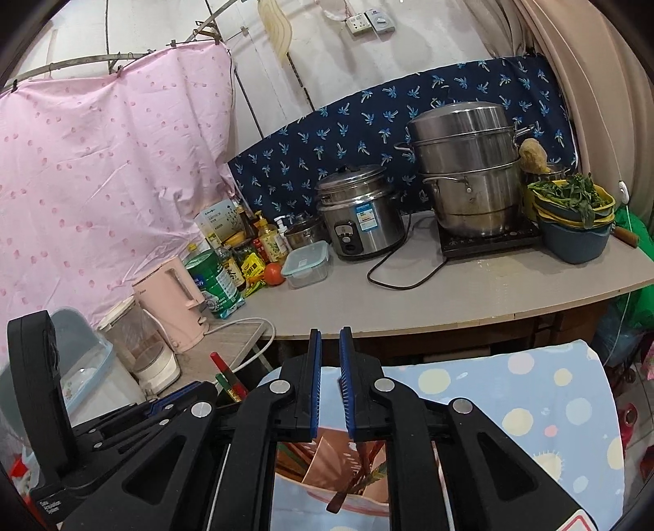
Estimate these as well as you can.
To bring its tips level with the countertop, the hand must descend 24.6cm.
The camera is 33.2cm above the countertop.
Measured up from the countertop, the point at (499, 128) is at 30.3cm.
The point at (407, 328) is 0.0cm above the countertop.
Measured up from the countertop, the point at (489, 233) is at 5.7cm.
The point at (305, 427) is 26.9cm above the countertop.
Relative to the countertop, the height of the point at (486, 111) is 34.6cm.
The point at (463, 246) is 4.1cm above the countertop.
